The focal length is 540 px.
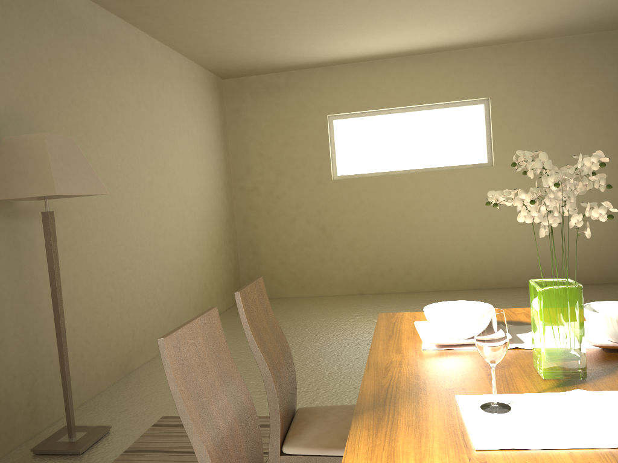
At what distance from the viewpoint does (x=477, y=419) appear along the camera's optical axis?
1.20m

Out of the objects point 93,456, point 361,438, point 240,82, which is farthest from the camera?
point 240,82

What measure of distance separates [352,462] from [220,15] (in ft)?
14.7

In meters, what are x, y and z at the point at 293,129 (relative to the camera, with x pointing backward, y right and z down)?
(-7.05, -0.21, -1.34)

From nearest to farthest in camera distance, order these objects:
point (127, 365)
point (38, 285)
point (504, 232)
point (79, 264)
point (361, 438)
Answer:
1. point (361, 438)
2. point (38, 285)
3. point (79, 264)
4. point (127, 365)
5. point (504, 232)

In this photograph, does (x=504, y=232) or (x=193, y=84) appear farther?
(x=504, y=232)

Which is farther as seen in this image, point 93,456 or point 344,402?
point 344,402

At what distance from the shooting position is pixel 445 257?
681 centimetres

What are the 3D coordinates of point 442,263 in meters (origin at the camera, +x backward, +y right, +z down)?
(-6.82, 1.70, 0.41)

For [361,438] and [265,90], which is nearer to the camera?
[361,438]

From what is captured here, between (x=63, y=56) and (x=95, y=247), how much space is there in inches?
54.7

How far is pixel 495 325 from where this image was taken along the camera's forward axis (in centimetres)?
121

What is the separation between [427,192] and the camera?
679 cm

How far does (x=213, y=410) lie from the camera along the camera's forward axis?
53.7 inches

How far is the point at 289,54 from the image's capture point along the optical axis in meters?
6.20

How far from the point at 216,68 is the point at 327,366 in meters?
4.07

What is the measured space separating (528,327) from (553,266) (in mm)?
5161

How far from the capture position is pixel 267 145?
23.4ft

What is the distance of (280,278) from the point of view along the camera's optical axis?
723 centimetres

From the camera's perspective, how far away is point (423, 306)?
6.04m

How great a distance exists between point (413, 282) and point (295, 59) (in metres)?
3.15

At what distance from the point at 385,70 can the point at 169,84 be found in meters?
2.76

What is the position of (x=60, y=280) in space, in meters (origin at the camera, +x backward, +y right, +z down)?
(-3.09, -1.44, 0.28)
